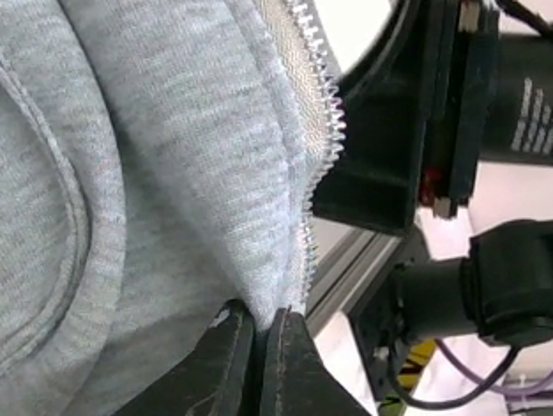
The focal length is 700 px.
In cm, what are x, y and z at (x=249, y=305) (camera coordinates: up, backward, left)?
(-1.8, -13.0, 0.5)

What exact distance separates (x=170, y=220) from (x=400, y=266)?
44.6 centimetres

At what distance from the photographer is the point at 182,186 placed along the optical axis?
135 mm

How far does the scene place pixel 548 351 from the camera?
81.7cm

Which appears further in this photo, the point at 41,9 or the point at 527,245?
the point at 527,245

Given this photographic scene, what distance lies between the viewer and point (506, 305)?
1.579 feet

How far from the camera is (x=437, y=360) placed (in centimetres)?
64.3

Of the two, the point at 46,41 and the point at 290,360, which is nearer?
the point at 290,360

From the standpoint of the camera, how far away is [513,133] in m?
0.284

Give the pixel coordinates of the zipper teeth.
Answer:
(318, 64)

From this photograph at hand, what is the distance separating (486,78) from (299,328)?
17.7 centimetres

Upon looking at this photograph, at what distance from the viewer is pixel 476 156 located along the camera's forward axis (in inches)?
11.08

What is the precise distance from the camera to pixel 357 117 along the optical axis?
0.931 ft

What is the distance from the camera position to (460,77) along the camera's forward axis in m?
0.270

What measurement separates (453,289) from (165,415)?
466mm

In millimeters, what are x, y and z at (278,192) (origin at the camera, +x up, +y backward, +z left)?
(3, -136, 0)

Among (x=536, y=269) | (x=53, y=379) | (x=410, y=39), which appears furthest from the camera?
(x=536, y=269)

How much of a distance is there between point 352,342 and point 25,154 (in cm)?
37.3
